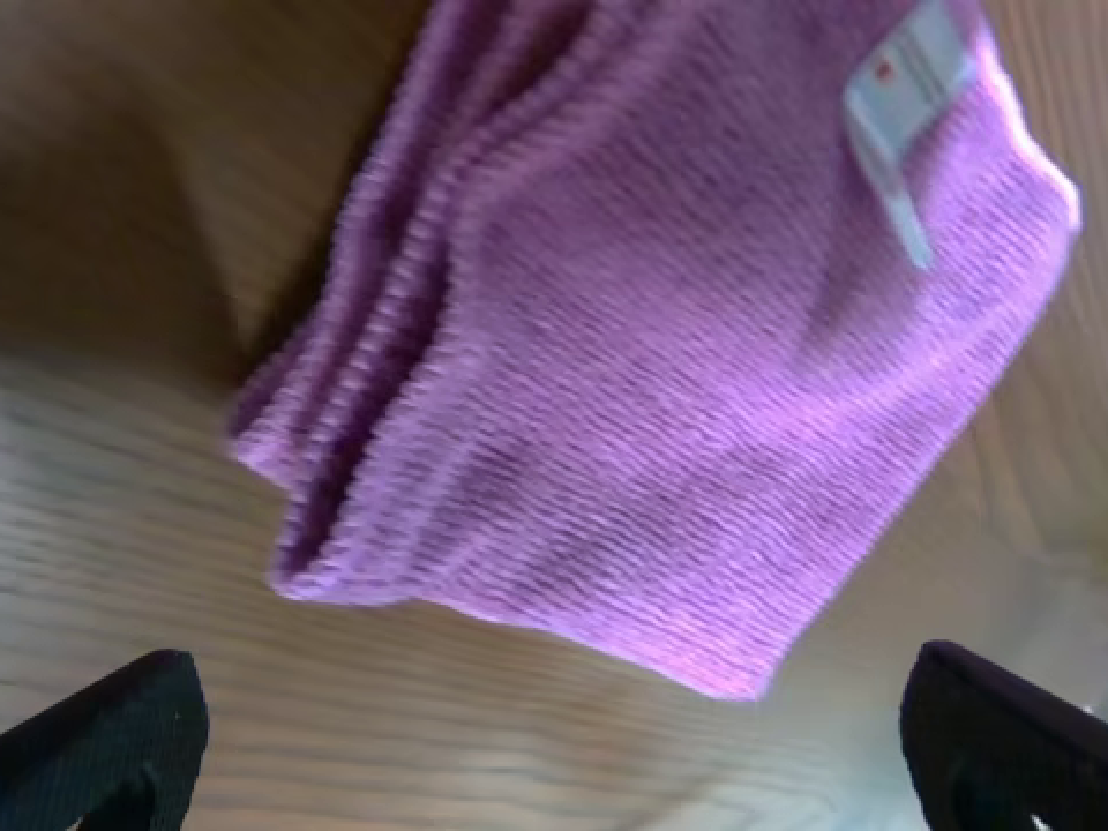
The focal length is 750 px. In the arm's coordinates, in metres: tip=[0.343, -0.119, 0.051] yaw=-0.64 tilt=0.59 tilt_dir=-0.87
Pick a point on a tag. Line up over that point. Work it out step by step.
Tag: at (915, 72)
Spot straight below the gripper: (433, 555)
Gap right in the picture ≈ 0.081 m
Gap up in the picture ≈ 0.063 m
Picture right, in the arm's axes = (cos(yaw), sin(yaw)) = (cos(-0.64), sin(-0.64)) = (0.802, -0.597)
Picture up, in the arm's axes = (-sin(yaw), cos(yaw)) = (0.597, 0.802)
Move = gap right × picture right + gap up × picture up = 0.081 × (0.802, -0.597) + 0.063 × (0.597, 0.802) = (0.103, 0.002) m
Goal = tip + move = (0.343, -0.119) + (0.103, 0.002) = (0.446, -0.117) m
Length of the move = √(0.103² + 0.002²) = 0.103 m
Lined up already (within 0.02 m)? 0.103 ≥ 0.02, so no
